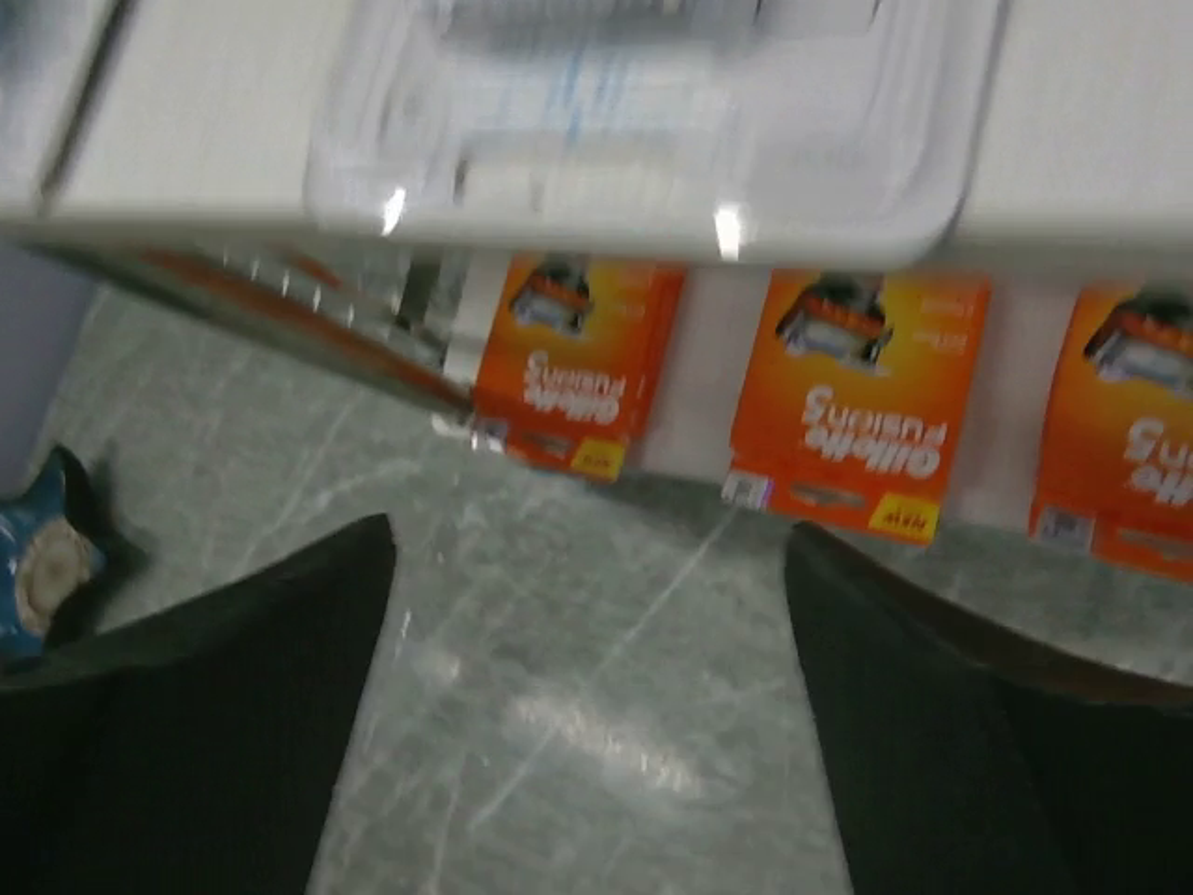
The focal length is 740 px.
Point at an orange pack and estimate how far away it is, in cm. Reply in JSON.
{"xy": [850, 405], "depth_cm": 33.9}
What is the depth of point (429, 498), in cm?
52.8
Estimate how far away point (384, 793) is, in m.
0.49
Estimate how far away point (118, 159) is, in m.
0.15
